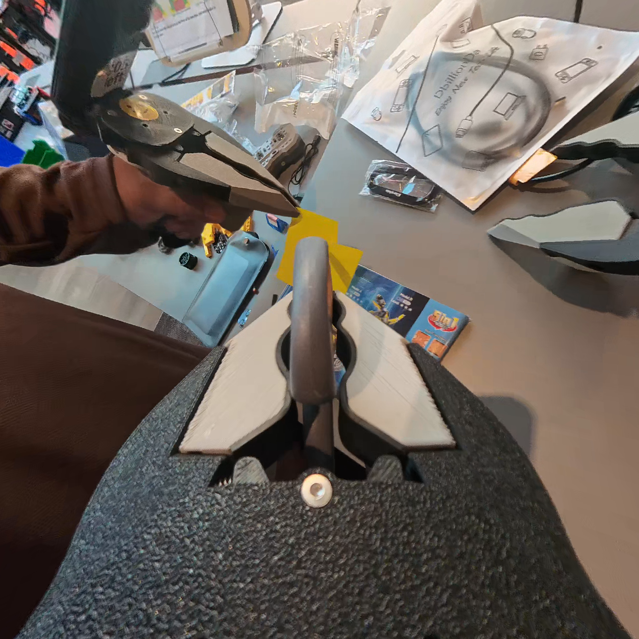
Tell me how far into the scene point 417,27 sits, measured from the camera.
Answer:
approx. 31.1 cm
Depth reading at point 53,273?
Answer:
approx. 252.7 cm
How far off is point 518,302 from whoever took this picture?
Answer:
approx. 21.7 cm
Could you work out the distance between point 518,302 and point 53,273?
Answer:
approx. 355.3 cm
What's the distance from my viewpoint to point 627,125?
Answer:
approx. 16.6 cm
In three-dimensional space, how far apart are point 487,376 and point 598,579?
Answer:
approx. 13.0 cm
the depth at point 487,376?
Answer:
approx. 21.4 cm
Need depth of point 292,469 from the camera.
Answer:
approx. 25.1 cm
